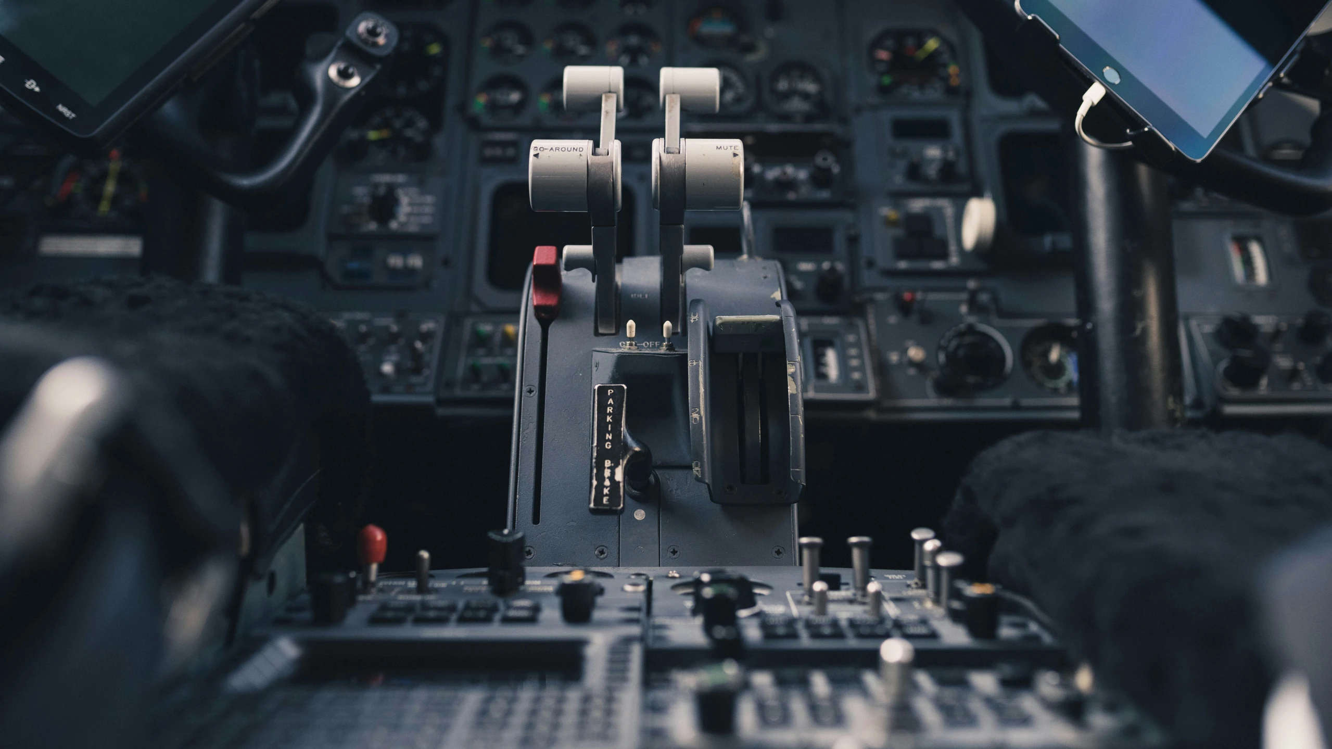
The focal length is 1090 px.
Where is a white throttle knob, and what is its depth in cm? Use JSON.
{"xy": [706, 174], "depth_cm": 56.2}
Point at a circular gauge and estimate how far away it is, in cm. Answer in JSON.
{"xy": [99, 191], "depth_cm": 99.6}
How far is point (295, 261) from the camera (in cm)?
96.3
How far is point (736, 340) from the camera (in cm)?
59.9
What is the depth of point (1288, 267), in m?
0.974
